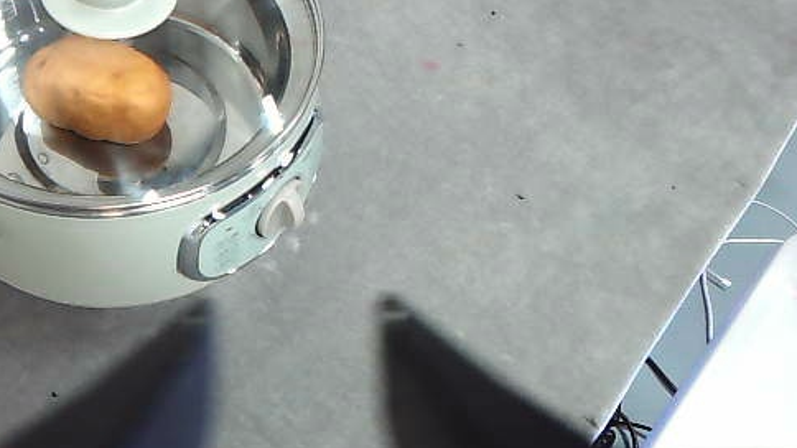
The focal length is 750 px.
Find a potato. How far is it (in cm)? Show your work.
Position in the image: (97, 89)
Opposite edges: (26, 65), (168, 112)
Size in pixels = sqrt((168 - 26)**2 + (112 - 65)**2) = 150 px
True size ~ 8.9 cm
Distance from the camera = focal length * true size / size in pixels = 750 * 8.9 / 150 = 44.5 cm
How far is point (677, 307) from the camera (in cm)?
51.5
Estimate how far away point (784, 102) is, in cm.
63.1
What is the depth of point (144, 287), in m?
0.426
